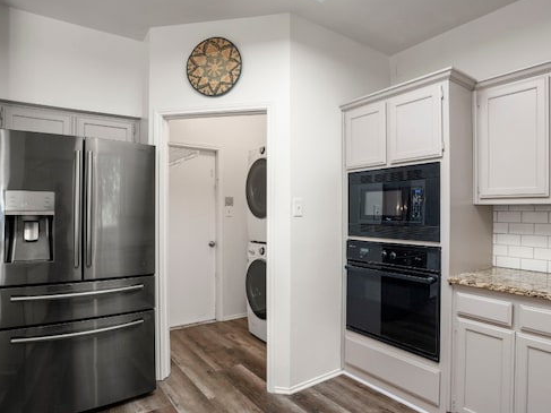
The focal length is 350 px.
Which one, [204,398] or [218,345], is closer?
[204,398]

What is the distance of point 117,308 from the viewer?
2361 mm

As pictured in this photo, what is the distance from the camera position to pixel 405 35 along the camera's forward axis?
293 centimetres

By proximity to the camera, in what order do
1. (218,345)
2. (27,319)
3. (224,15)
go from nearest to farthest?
(27,319)
(224,15)
(218,345)

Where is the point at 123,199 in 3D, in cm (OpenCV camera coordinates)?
(-101, -4, 238)

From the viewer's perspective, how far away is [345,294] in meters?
2.85

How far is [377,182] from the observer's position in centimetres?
261

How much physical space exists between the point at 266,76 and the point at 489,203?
1.76 metres

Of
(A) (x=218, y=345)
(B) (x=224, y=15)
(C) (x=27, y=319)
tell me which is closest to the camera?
(C) (x=27, y=319)

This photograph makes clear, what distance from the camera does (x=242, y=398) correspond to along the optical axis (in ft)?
8.15

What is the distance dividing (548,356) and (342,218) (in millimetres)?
1536

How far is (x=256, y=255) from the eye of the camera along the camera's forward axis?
11.9ft

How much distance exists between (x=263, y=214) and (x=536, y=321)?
2337 millimetres

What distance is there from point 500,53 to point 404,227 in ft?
4.74

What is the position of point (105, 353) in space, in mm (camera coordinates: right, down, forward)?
(-1106, 961, 2310)

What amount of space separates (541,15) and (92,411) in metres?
3.94

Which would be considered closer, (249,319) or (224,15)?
(224,15)

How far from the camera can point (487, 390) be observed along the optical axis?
2000 mm

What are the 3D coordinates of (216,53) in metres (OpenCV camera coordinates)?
(-0.44, -1.15, 2.68)

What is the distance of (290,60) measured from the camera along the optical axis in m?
2.57

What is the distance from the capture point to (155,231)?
8.70 ft

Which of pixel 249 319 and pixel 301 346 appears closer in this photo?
pixel 301 346

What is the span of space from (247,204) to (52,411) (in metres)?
2.46
